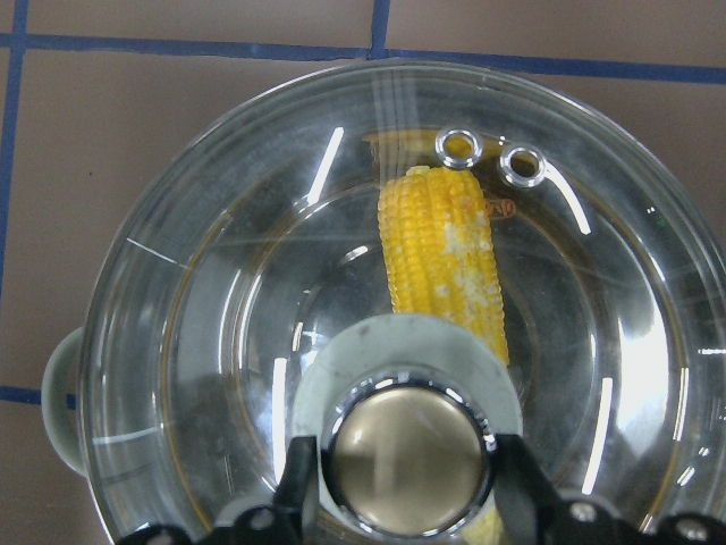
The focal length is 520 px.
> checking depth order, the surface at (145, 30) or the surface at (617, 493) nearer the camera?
the surface at (617, 493)
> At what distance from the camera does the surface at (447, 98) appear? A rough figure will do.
8 in
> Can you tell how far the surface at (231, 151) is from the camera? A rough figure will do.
8 in
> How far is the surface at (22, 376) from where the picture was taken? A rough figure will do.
14 in
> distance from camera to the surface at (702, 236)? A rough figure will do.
7 in
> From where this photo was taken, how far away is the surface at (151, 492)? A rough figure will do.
8 in
